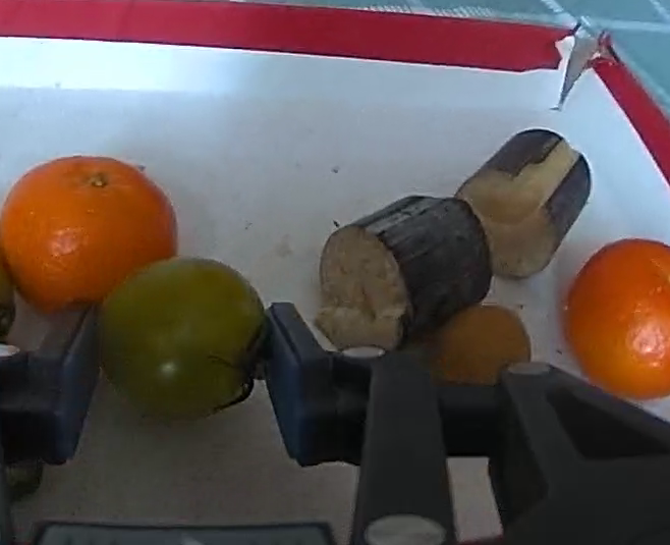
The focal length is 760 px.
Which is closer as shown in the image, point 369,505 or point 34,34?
point 369,505

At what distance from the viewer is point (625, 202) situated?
0.865 ft

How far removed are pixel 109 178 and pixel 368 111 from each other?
0.127m

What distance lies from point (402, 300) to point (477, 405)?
7.9 centimetres

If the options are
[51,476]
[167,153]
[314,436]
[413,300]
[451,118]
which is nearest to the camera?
[314,436]

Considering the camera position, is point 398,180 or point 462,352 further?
point 398,180

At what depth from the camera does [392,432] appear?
85mm

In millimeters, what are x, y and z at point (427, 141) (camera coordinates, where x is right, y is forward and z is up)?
(34, 269, 46)

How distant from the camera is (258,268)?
21.3cm

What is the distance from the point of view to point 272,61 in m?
0.263

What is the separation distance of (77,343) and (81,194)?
6.2 centimetres

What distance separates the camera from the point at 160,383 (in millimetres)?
133

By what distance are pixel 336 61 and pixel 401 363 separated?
188 mm

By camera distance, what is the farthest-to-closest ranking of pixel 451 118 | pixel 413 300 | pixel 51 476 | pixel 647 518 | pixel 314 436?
pixel 451 118, pixel 413 300, pixel 51 476, pixel 314 436, pixel 647 518

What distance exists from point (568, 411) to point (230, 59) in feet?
0.659

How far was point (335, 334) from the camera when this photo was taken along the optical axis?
199mm

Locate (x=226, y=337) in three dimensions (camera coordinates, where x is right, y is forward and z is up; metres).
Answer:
(-0.019, 0.134, -0.012)

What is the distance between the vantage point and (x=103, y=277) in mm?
166

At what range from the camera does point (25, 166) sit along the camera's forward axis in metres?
0.220

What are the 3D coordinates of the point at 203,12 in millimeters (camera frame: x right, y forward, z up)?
(-45, 250, 90)

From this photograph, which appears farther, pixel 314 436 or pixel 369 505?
pixel 314 436

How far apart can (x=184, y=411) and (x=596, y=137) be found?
0.209m

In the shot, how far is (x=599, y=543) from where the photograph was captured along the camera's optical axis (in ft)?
0.216
